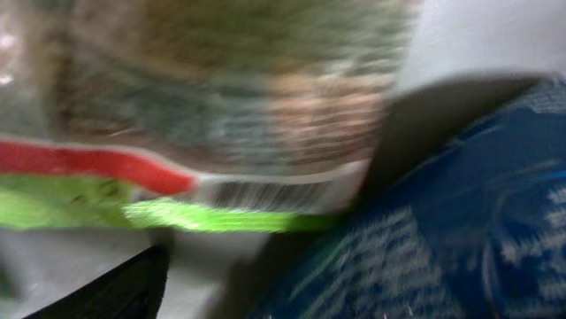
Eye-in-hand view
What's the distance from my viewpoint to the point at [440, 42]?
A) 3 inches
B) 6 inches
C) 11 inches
A)
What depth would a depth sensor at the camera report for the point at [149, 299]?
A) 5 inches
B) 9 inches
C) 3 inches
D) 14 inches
C)
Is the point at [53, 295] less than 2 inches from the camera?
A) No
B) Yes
A)
